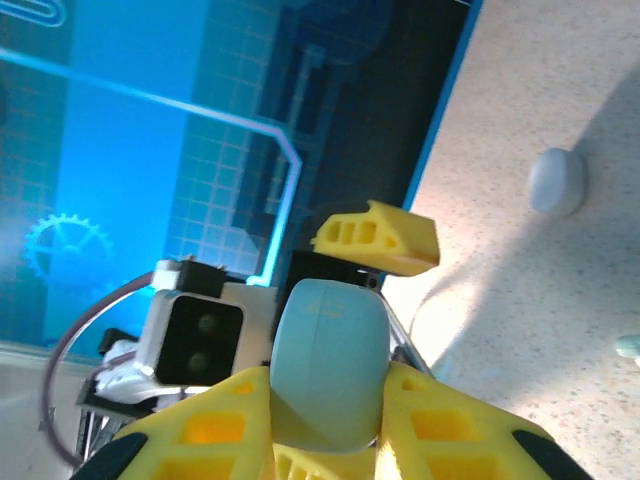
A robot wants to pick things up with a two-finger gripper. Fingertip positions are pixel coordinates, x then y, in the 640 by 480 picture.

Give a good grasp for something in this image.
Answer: [[530, 211], [607, 156]]

